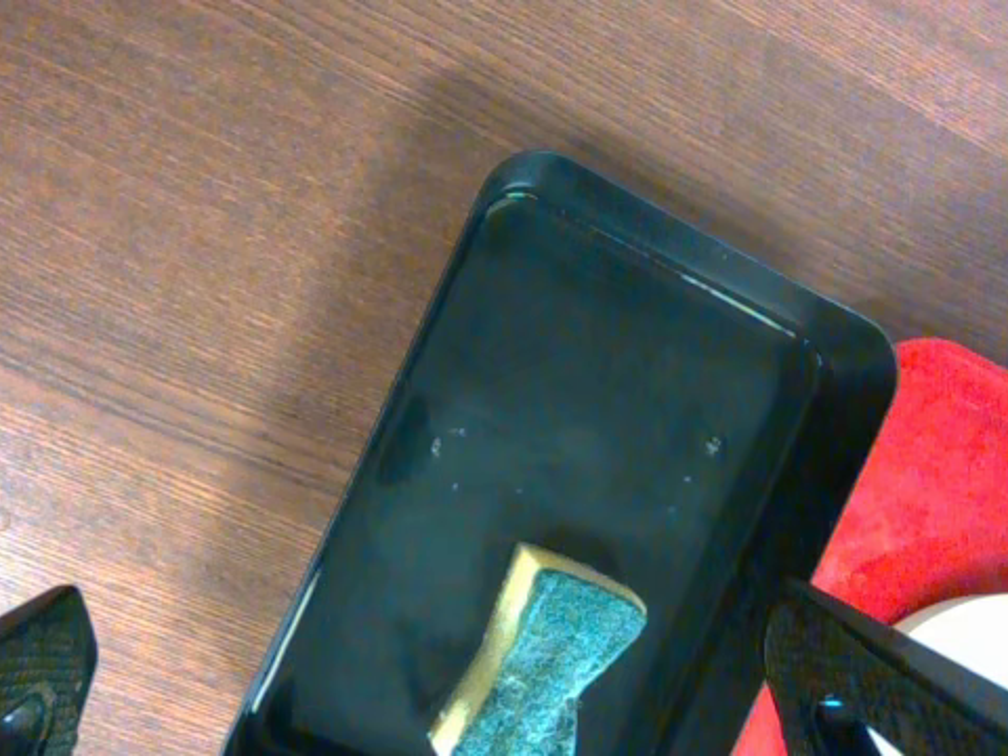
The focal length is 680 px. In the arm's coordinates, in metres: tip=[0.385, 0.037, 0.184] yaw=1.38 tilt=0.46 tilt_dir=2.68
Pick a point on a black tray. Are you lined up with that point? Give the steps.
Black tray: at (643, 395)
Spot straight below the gripper: (370, 456)
Gap right in the image ≈ 0.119 m
Gap up in the image ≈ 0.025 m
Image right, in the arm's axes = (cos(yaw), sin(yaw)) = (cos(1.38), sin(1.38)) = (0.190, 0.982)
Image up, in the arm's axes = (-sin(yaw), cos(yaw)) = (-0.982, 0.190)
Move = gap right · image right + gap up · image up = 0.119 · (0.190, 0.982) + 0.025 · (-0.982, 0.190) = (-0.002, 0.122) m
New position = tip + move = (0.385, 0.037) + (-0.002, 0.122) = (0.383, 0.159) m
Length of the move = √((-0.002)² + 0.122²) = 0.122 m
Lined up (within 0.02 m)? 0.122 ≥ 0.02, so no
